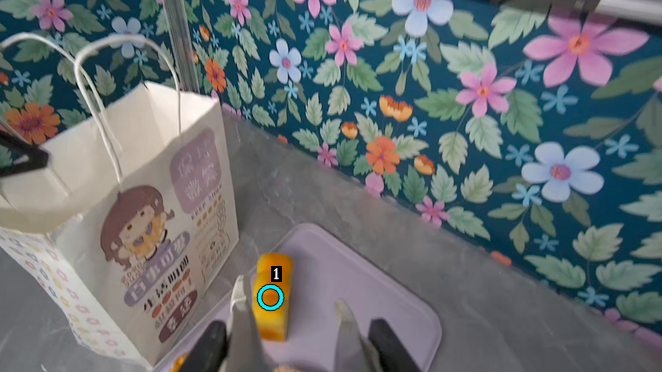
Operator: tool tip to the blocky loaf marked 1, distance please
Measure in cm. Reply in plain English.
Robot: The Euclidean distance from the gripper fingertips to the blocky loaf marked 1 is 33.0 centimetres.
